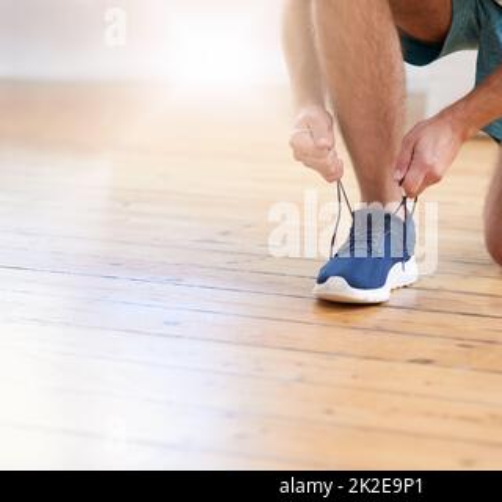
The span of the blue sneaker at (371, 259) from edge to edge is 11 cm.
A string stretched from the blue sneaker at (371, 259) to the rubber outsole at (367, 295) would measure 7 cm.
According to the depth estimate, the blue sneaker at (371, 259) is 294 cm from the camera.
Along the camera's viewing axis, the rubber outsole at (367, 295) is 289 cm out.
